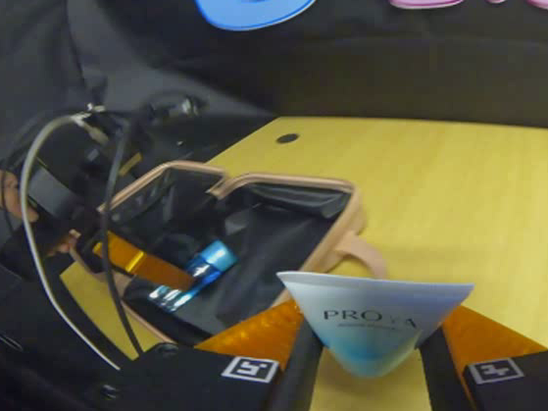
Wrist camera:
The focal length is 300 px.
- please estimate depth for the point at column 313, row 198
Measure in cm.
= 37.9
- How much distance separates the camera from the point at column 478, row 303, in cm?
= 23.2
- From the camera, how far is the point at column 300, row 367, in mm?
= 86
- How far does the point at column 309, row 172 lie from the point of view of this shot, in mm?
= 540
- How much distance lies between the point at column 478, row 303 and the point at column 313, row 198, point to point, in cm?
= 24.5
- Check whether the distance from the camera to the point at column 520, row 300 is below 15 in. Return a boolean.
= True
